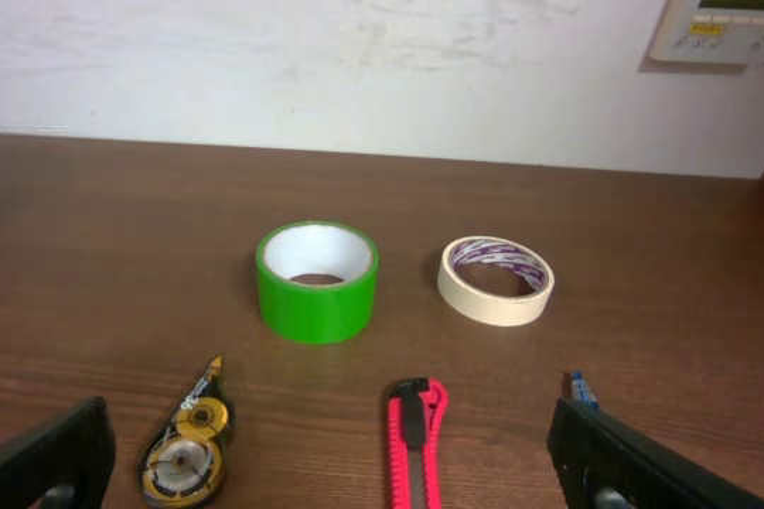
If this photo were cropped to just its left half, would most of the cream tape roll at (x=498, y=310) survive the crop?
no
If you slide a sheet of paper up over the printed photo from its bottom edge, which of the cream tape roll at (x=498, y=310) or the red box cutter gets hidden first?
the red box cutter
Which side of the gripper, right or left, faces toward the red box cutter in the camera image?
right
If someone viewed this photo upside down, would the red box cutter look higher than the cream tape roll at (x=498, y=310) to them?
yes
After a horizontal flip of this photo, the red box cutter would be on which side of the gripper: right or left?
left
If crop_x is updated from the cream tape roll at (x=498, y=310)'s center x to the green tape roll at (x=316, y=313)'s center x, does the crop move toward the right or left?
left
